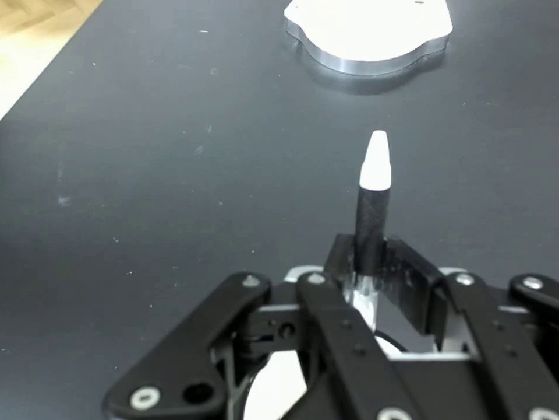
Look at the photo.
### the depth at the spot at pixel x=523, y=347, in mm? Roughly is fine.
90 mm

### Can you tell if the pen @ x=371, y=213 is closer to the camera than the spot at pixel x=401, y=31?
yes

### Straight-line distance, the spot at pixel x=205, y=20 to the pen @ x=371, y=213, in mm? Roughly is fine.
467 mm

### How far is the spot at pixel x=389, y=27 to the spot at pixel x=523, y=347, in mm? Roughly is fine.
451 mm

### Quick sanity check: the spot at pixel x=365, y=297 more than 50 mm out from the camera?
yes

